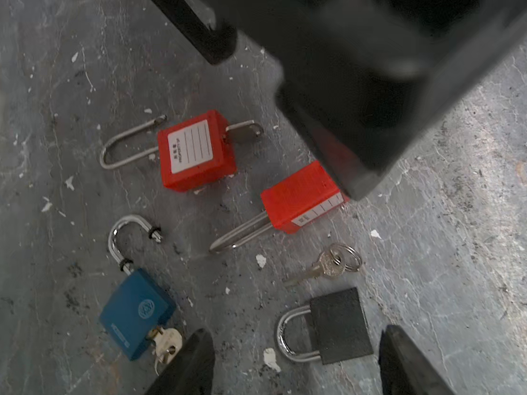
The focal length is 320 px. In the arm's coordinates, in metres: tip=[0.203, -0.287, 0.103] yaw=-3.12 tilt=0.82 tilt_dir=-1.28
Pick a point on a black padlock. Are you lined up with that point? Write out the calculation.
Black padlock: at (339, 330)
Spot straight below the gripper: (334, 321)
Offset right in the picture ≈ 0.002 m
Offset up in the picture ≈ -0.004 m
Picture right, in the arm's axes = (cos(yaw), sin(yaw)) = (cos(-3.12), sin(-3.12)) = (-1.000, -0.022)
Picture up, in the arm's axes = (-sin(yaw), cos(yaw)) = (0.022, -1.000)
Move = offset right × picture right + offset up × picture up = 0.002 × (-1.000, -0.022) + (-0.004) × (0.022, -1.000) = (-0.002, 0.004) m
Goal = tip + move = (0.203, -0.287) + (-0.002, 0.004) = (0.201, -0.283) m
Length of the move = √((-0.002)² + 0.004²) = 0.004 m
Lined up (within 0.02 m)? 0.004 < 0.02, so yes
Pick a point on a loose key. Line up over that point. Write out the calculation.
Loose key: at (327, 265)
Spot straight below the gripper: (334, 321)
Offset right in the picture ≈ -0.004 m
Offset up in the picture ≈ 0.027 m
Picture right, in the arm's axes = (cos(yaw), sin(yaw)) = (cos(-3.12), sin(-3.12)) = (-1.000, -0.022)
Picture up, in the arm's axes = (-sin(yaw), cos(yaw)) = (0.022, -1.000)
Move = offset right × picture right + offset up × picture up = -0.004 × (-1.000, -0.022) + 0.027 × (0.022, -1.000) = (0.005, -0.027) m
Goal = tip + move = (0.203, -0.287) + (0.005, -0.027) = (0.208, -0.314) m
Length of the move = √(0.005² + (-0.027)²) = 0.027 m
Lined up to begin with (within 0.02 m)? 0.027 ≥ 0.02, so no
